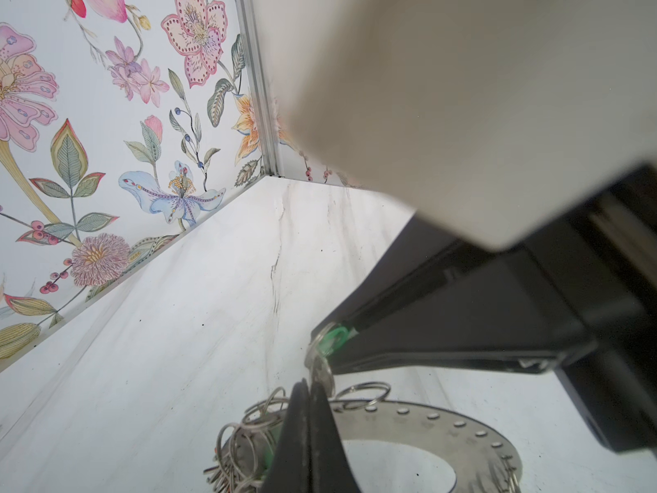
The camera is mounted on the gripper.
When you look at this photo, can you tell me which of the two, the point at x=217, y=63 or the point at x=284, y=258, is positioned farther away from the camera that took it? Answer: The point at x=217, y=63 is the more distant one.
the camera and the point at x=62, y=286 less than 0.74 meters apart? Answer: Yes.
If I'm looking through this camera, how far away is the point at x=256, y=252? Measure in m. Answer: Roughly 0.474 meters from the viewpoint.
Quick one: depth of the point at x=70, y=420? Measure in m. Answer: 0.270 meters.
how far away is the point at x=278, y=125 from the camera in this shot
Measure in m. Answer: That's 0.719 meters.
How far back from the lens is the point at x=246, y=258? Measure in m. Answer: 0.459 meters from the camera.
